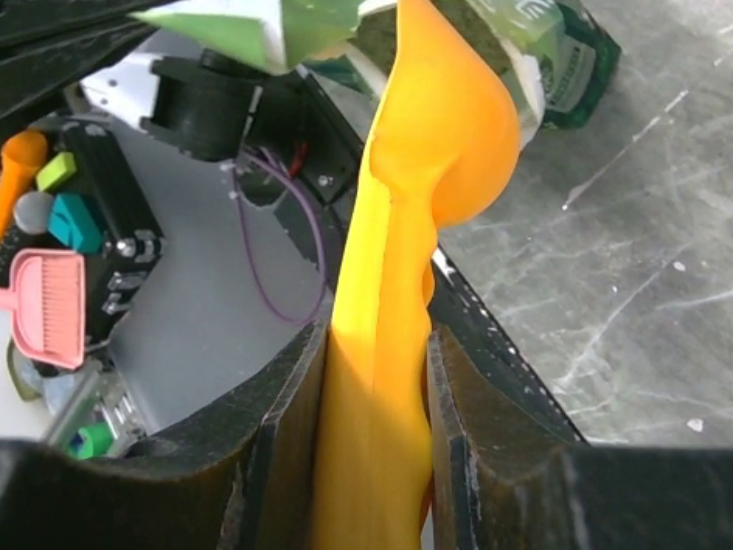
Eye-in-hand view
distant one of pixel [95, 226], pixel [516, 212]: Pixel [95, 226]
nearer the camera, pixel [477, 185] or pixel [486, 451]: Pixel [486, 451]
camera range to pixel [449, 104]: 6.8 in
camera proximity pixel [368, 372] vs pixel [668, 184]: Pixel [368, 372]
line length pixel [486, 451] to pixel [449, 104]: 4.8 in
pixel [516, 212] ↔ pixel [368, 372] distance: 14.6 in
